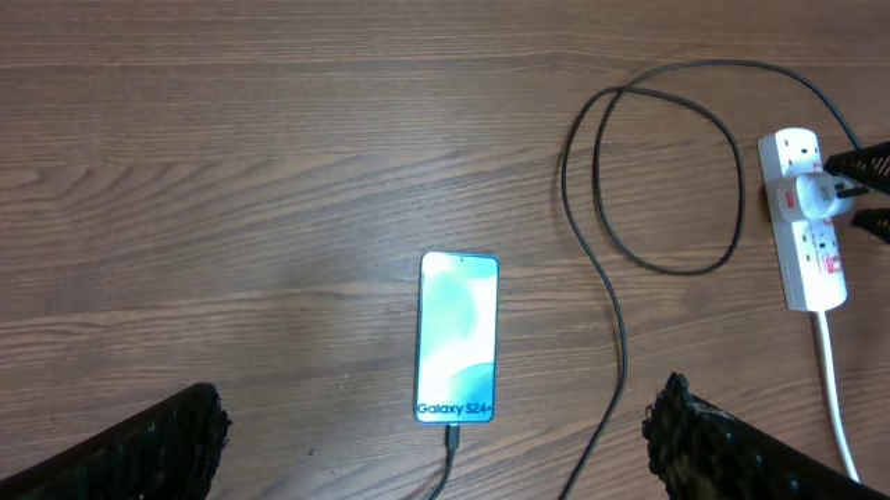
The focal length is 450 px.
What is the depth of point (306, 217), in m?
0.415
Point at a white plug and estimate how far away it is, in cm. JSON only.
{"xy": [801, 188], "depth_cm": 47.5}
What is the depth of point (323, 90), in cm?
42.8
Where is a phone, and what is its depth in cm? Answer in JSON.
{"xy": [459, 275], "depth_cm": 43.2}
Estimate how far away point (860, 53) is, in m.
0.573
